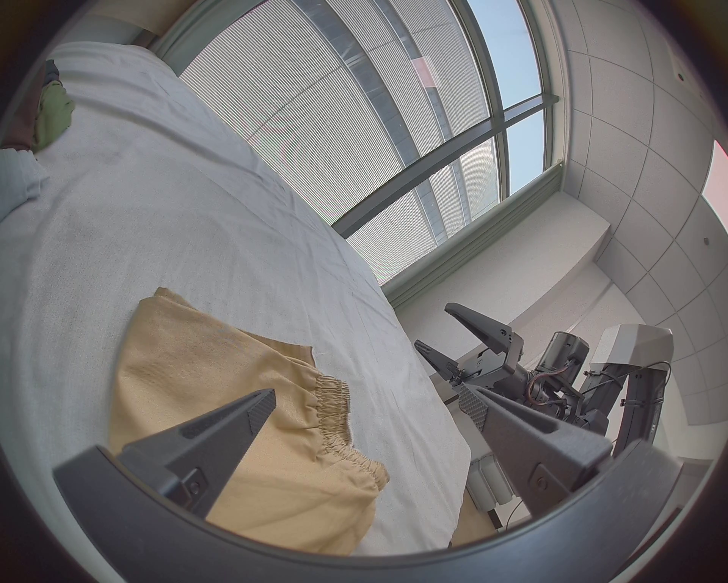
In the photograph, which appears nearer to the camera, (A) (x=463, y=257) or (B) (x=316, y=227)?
(B) (x=316, y=227)

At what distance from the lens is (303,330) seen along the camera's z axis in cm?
32.2

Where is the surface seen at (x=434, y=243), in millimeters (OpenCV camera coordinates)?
(665, -462, 1764)

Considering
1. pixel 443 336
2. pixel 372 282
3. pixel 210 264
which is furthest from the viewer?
pixel 443 336

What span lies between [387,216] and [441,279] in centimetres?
92.4

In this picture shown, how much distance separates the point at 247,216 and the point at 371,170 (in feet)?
3.57

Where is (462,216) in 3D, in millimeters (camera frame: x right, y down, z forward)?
(921, -711, 1666)

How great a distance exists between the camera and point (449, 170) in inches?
50.56

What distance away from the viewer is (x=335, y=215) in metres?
1.34

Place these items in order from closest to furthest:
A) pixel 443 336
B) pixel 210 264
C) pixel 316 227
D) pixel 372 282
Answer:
pixel 210 264
pixel 316 227
pixel 372 282
pixel 443 336

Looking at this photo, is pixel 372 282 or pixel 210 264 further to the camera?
pixel 372 282

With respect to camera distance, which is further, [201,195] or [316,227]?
[316,227]

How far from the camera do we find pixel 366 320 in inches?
25.58

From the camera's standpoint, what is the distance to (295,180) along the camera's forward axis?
1.06 meters

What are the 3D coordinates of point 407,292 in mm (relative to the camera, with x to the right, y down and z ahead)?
(429, 3, 1907)

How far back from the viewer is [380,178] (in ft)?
4.13

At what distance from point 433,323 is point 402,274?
0.58 metres

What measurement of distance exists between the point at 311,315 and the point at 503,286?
1983mm

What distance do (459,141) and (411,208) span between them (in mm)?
648

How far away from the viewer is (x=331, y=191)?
1.20 m

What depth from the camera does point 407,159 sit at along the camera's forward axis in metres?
1.22

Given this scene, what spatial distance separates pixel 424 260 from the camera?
1741 mm

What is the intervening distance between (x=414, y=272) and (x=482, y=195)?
3.285 feet
